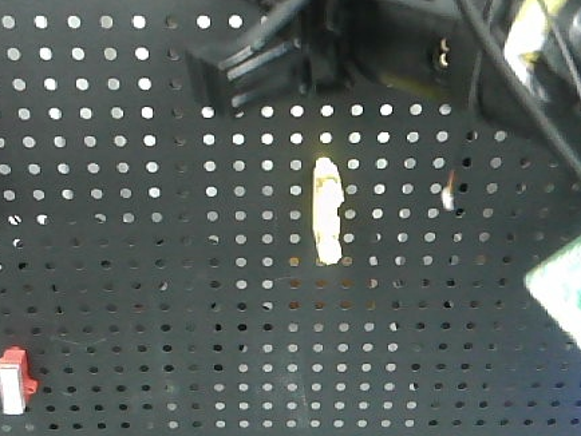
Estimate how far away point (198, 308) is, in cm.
40.4
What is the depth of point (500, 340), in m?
0.42
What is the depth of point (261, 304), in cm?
40.4
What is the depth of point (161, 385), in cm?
43.0
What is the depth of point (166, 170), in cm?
36.2
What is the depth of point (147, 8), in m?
0.32
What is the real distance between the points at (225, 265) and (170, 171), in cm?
6.8
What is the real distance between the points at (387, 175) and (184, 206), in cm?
11.5
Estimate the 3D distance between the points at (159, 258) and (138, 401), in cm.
11.3
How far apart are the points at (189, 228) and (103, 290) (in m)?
0.07
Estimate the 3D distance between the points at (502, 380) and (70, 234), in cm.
28.8
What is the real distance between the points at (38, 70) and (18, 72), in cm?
1.1
